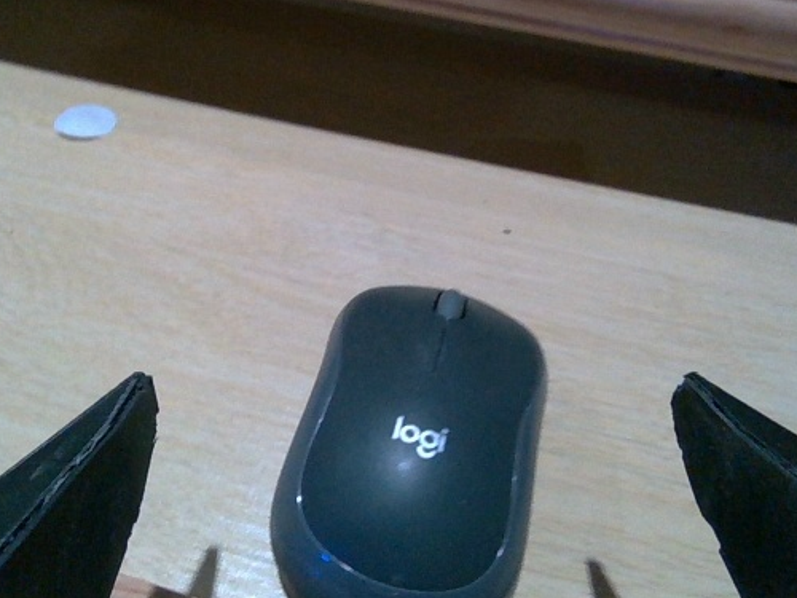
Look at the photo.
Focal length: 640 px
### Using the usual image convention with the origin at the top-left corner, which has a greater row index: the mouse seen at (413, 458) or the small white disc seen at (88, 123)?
the mouse

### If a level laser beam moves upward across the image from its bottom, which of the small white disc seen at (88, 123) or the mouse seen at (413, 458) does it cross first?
the mouse

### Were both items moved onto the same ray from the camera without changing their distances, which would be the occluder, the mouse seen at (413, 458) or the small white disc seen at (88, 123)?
the mouse

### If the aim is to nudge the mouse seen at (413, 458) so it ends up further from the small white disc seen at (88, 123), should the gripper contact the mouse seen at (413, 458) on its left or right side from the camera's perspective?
left

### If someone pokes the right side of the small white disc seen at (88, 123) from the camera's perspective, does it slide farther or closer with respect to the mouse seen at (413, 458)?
farther

